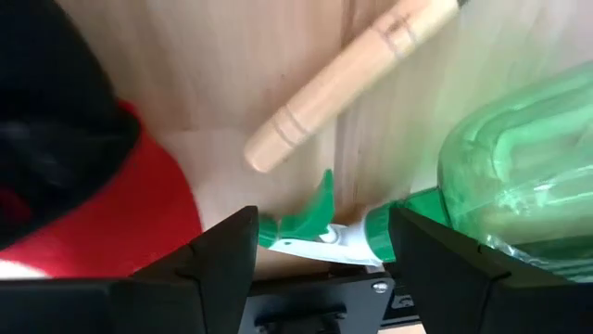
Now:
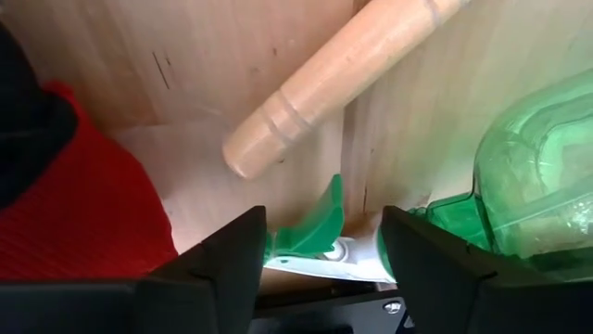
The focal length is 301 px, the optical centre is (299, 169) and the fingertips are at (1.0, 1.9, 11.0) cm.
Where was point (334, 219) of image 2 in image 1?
[326, 208]
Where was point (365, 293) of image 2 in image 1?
[357, 275]
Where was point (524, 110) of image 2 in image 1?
[478, 120]
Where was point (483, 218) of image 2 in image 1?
[443, 206]
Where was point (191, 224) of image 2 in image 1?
[212, 211]
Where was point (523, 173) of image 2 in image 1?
[482, 170]
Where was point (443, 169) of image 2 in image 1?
[419, 168]
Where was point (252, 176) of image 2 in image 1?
[265, 171]
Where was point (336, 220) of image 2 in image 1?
[328, 208]
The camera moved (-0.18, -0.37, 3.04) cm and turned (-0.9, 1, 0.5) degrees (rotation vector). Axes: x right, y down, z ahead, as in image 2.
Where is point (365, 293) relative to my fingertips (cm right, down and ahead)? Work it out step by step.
In image 1: (357, 275)
Lens distortion: small
Without the rotation = (357, 275) rotated by (0.9, -1, -0.5) degrees = (352, 269)
Parallax in y = 269 − 293 = -24 px
Pixels from centre = 269 − 169 = 100 px
Depth = (focal length × move down − pixels from centre × move ahead) ÷ parallax = (301 × (-0.37) − 100 × 3.04) ÷ (-24) = (-111.37 − 304) ÷ (-24) = -415.37 ÷ (-24) = 17.3 cm
Right of the camera = (x − centre x) × depth ÷ focal length = (365 − 299) × 17.3 ÷ 301 = 3.8 cm
Down from the camera = (y − centre y) × depth ÷ focal length = (293 − 169) × 17.3 ÷ 301 = 7.1 cm
Offset = (right, down, depth) − fingertips = (3.8, 7.1, 17.3) − (1.0, 1.9, 11.0) = (2.8, 5.2, 6.3) cm
Would the fingertips close on that exact spot? no
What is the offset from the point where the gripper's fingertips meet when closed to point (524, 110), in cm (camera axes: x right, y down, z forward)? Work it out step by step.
In image 1: (478, 120)
Lens distortion: small
Without the rotation = (478, 120) rotated by (0.9, -1, -0.5) degrees = (471, 114)
Parallax in x = 471 − 524 = -53 px
Pixels from centre = 471 − 299 = 172 px
Depth = (focal length × move right − pixels from centre × move ahead) ÷ parallax = (301 × (-0.18) − 172 × 3.04) ÷ (-53) = (-54.18 − 522.88) ÷ (-53) = -577.06 ÷ (-53) = 10.9 cm
Right of the camera ≈ 8.3 cm
Down from the camera ≈ -2.2 cm
Offset = (right, down, depth) − fingertips = (8.3, -2.2, 10.9) − (1.0, 1.9, 11.0) = (7.3, -4.1, -0.1) cm
Would the fingertips close on that exact spot? no
